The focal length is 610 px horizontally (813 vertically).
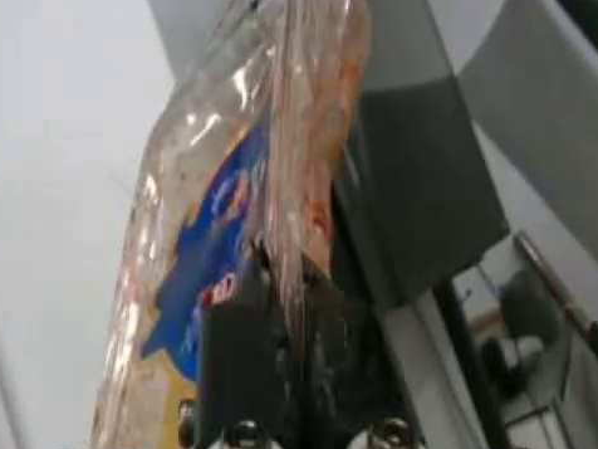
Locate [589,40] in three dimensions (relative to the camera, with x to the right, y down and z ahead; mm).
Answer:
(654, -308, 1508)

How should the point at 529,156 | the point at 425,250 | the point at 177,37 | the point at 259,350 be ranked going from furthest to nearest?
the point at 529,156 > the point at 177,37 > the point at 425,250 > the point at 259,350

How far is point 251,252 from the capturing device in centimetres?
14.0

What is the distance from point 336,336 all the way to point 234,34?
88mm

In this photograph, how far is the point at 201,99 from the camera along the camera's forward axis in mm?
180

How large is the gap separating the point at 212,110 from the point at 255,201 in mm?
37

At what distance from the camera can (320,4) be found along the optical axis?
162 millimetres

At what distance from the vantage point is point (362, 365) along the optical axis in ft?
0.37

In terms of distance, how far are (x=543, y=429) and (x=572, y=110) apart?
0.67 meters

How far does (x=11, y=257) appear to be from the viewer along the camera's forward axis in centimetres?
104.1

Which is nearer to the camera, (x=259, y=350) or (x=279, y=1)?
(x=259, y=350)

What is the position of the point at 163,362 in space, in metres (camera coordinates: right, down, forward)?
(-0.036, 0.027, 0.157)

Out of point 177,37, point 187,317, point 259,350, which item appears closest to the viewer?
point 259,350

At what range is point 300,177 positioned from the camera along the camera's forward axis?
0.14 m

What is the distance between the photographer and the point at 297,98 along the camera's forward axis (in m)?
0.15

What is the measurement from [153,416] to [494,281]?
9.016ft

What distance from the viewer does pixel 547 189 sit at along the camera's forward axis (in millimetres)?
1830

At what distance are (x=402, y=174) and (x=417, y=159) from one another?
11.0cm

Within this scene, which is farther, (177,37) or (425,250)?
(177,37)

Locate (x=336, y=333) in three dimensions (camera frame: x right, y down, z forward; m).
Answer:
(0.007, 0.016, 0.116)

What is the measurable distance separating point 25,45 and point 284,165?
101.3 centimetres

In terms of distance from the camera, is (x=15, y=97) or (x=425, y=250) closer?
(x=425, y=250)

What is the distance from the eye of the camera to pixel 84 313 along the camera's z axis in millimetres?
978
